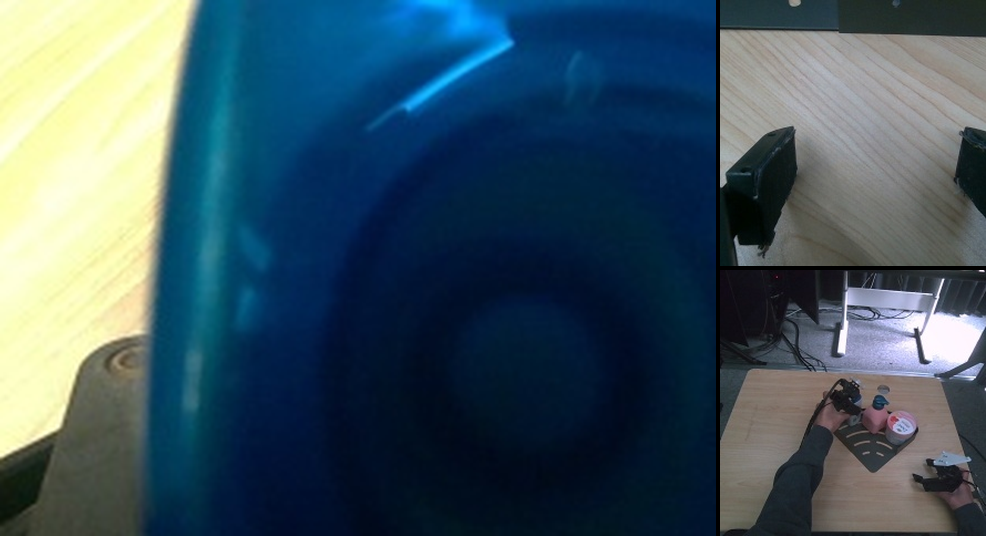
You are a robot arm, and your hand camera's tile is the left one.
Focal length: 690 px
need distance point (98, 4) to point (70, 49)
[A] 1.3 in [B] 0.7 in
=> [B]
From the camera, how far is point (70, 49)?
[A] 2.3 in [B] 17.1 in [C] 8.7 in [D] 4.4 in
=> [C]
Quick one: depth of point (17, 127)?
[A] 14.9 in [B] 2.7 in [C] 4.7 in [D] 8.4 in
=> [D]
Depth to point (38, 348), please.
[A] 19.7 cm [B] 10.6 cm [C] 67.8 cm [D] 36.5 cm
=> [A]
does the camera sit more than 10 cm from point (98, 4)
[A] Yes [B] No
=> [A]
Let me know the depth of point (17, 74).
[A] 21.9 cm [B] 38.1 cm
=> [A]
